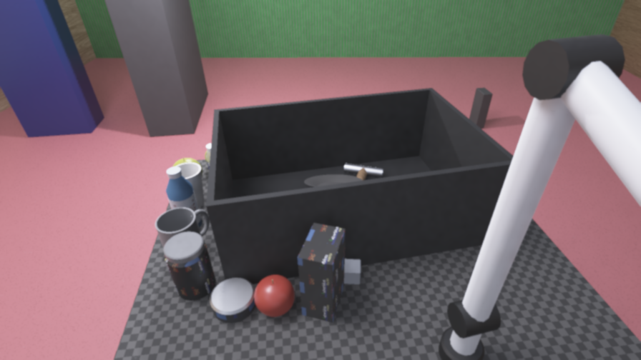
Of the pair the bottle at (181, 192) and the box at (322, 271), the one farther out is the bottle.
Of the pair point (556, 169) and the block at (352, 271), the one farther out is point (556, 169).
Of the pair the can at (232, 300) and point (416, 156), the one farther out is point (416, 156).
